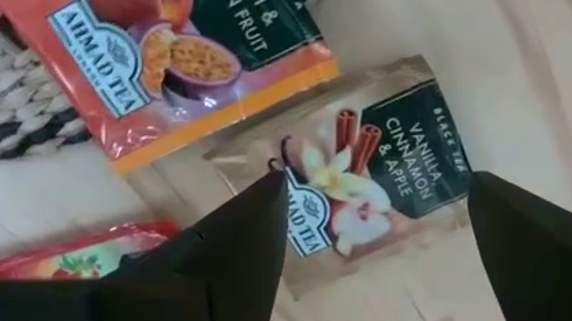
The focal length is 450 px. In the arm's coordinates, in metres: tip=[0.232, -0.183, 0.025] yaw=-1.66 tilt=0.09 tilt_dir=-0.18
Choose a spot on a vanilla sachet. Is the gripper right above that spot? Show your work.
Vanilla sachet: at (370, 174)
Going straight down, the gripper lands at: (368, 135)
Offset right in the image ≈ 0.001 m
Offset up in the image ≈ -0.013 m
Image right, in the arm's axes = (cos(yaw), sin(yaw)) = (cos(-1.66), sin(-1.66)) = (-0.089, -0.996)
Image up, in the arm's axes = (-sin(yaw), cos(yaw)) = (0.996, -0.089)
Move = offset right × image right + offset up × image up = 0.001 × (-0.089, -0.996) + (-0.013) × (0.996, -0.089) = (-0.013, 0.000) m
New position = tip + move = (0.232, -0.183) + (-0.013, 0.000) = (0.219, -0.183) m
Distance to move = √((-0.013)² + 0.000²) = 0.013 m
Lined up (within 0.02 m)? 0.013 < 0.02, so yes
